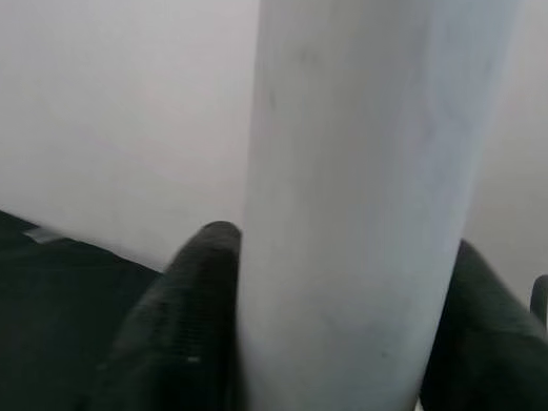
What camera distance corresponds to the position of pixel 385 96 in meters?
0.06

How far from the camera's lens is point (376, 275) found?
0.185ft

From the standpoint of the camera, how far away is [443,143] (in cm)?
6.1

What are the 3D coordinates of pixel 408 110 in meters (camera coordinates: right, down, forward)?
(0.019, -0.014, 0.060)

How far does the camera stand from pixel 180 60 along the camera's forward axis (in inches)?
19.95

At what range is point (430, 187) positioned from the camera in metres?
0.06

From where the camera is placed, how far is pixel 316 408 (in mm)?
63

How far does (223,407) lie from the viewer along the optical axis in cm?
6.2

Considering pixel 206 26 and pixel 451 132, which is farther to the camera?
pixel 206 26

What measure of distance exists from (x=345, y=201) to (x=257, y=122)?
0.060 feet

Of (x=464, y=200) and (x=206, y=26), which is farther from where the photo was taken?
(x=206, y=26)

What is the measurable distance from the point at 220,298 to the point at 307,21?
43mm

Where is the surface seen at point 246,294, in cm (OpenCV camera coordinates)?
(-0.4, 1.4, 6.5)

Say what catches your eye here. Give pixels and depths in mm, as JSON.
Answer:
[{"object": "leg", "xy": [365, 188], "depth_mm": 59}]

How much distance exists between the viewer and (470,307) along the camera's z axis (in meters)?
0.06

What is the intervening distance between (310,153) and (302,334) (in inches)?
1.01

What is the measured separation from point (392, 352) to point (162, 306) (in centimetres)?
3.4
